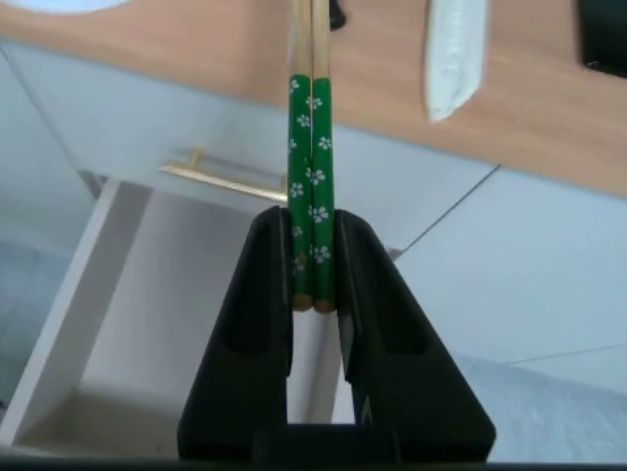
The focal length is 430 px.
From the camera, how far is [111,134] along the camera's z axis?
1.331ft

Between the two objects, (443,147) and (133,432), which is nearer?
(443,147)

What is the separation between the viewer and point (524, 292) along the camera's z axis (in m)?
0.61

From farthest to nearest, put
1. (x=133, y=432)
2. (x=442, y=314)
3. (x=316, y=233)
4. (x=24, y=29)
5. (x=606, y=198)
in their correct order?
1. (x=442, y=314)
2. (x=133, y=432)
3. (x=606, y=198)
4. (x=24, y=29)
5. (x=316, y=233)

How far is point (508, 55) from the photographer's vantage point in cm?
35.2

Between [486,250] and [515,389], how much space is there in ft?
2.32

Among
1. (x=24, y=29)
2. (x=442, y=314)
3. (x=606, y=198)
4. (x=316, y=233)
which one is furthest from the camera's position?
(x=442, y=314)

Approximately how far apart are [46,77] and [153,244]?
0.34 meters

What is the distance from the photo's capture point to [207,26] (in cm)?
30.5

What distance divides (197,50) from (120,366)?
0.47m

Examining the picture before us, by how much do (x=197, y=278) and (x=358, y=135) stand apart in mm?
389

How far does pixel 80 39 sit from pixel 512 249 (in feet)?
1.53

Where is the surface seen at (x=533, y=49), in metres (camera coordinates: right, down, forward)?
(0.179, -0.153, 0.362)

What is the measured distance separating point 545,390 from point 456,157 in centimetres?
93.3

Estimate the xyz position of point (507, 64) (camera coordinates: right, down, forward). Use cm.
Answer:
(15.2, -13.5, 34.7)

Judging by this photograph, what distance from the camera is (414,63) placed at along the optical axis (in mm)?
328

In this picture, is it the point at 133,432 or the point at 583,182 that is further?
the point at 133,432

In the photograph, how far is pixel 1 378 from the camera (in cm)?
88.7

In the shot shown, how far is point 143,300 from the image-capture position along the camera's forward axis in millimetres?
615

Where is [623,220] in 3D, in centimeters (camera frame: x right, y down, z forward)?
(27.9, -1.4, 40.7)

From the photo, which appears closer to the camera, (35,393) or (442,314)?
(35,393)

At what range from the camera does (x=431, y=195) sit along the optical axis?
1.382 ft

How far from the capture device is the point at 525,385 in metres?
1.06
